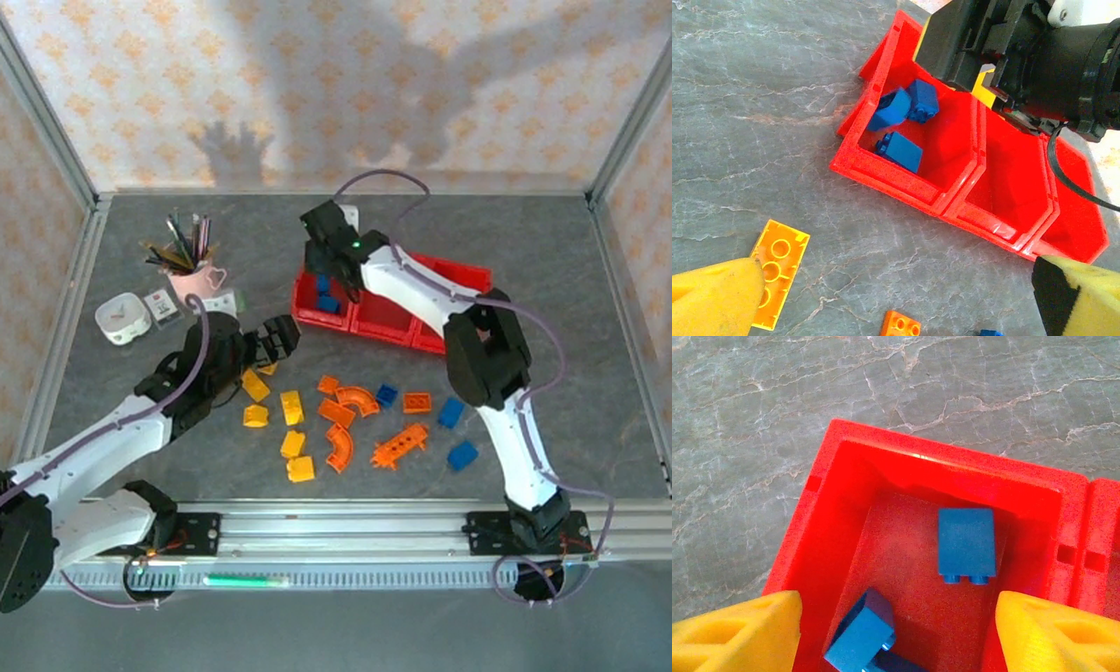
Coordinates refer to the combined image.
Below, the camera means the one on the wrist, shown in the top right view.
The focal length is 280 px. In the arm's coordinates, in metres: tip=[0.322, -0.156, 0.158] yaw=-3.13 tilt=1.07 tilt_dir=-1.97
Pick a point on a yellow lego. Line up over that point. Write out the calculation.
Yellow lego: pixel (777, 269)
Spot straight below the gripper: (791, 292)
Error right in the picture ≈ -0.012 m
Error up in the picture ≈ 0.013 m
Picture right, in the arm's axes = (cos(yaw), sin(yaw)) = (cos(-3.13), sin(-3.13)) = (-1.000, -0.012)
Picture up, in the arm's axes = (-sin(yaw), cos(yaw)) = (0.012, -1.000)
Move = error right · picture right + error up · picture up = -0.012 · (-1.000, -0.012) + 0.013 · (0.012, -1.000) = (0.012, -0.013) m
New position = tip + move = (0.322, -0.156) + (0.012, -0.013) = (0.334, -0.169) m
Distance to move = √(0.012² + (-0.013)²) = 0.018 m
Lined up before the move (within 0.02 m)? 0.018 < 0.02, so yes
